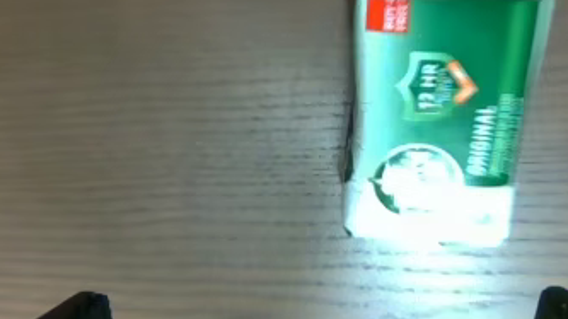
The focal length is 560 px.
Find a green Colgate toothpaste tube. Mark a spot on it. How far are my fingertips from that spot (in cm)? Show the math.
Where the fingertips would meet: pixel (303, 318), depth ~ 9.5 cm
Green Colgate toothpaste tube: pixel (451, 34), depth ~ 16.1 cm
Ahead = object depth - fingertip depth = 16.1 - 9.5 = 6.6 cm
Right of the fingertips ~ 4.2 cm
Down from the fingertips ~ -5.9 cm
Distance = sqrt(ahead**2 + right**2 + down**2) = sqrt(6.6**2 + 4.2**2 + (-5.9)**2) = 9.8 cm
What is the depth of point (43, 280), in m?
0.24
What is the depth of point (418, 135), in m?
0.17
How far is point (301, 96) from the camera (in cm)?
20.1
